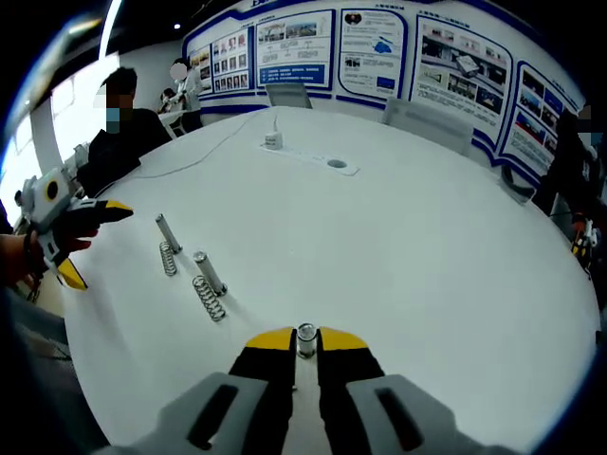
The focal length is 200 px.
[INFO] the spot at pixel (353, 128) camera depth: 65 cm.
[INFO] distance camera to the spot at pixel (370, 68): 138 cm.
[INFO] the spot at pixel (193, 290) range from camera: 18 cm.
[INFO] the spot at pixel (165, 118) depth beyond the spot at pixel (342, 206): 108 cm.
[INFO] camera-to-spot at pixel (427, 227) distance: 27 cm.
